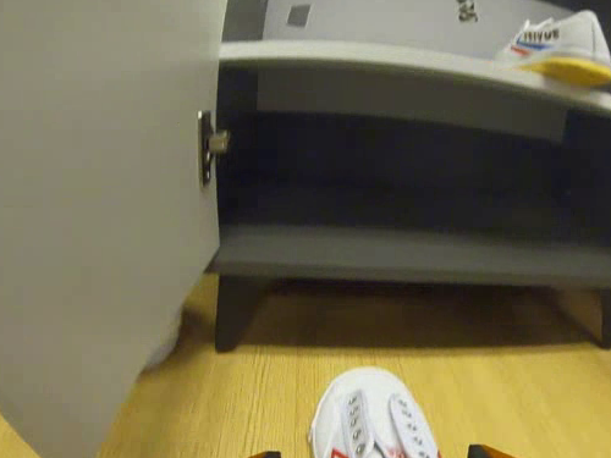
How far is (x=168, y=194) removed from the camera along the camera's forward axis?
0.227 meters

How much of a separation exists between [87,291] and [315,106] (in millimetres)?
468

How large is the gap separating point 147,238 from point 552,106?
0.593 meters

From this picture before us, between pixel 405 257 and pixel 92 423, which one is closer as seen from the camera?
pixel 92 423

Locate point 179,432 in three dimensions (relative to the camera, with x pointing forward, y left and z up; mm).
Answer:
(278, 116, -188)

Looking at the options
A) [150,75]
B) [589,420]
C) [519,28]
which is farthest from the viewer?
[519,28]

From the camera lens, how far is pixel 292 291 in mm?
498

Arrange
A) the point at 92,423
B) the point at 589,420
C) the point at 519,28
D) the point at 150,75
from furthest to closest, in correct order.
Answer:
the point at 519,28
the point at 589,420
the point at 150,75
the point at 92,423

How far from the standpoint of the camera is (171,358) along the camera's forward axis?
1.211 feet

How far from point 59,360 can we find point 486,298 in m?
0.505

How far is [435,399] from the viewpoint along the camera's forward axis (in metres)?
0.315

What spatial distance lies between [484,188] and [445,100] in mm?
170

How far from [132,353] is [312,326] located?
270mm

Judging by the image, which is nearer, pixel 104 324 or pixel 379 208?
pixel 104 324

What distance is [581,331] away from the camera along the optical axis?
0.405 m

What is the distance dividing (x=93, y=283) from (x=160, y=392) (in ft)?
0.757

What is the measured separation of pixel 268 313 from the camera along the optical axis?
17.69 inches

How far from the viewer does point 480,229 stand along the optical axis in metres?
0.417

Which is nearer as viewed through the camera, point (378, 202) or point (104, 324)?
point (104, 324)

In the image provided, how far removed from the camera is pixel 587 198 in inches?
17.68

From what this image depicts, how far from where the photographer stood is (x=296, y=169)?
573 mm

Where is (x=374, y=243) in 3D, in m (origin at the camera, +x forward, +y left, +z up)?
(0.371, -0.066, -0.016)

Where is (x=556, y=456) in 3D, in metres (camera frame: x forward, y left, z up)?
(0.231, -0.212, -0.221)
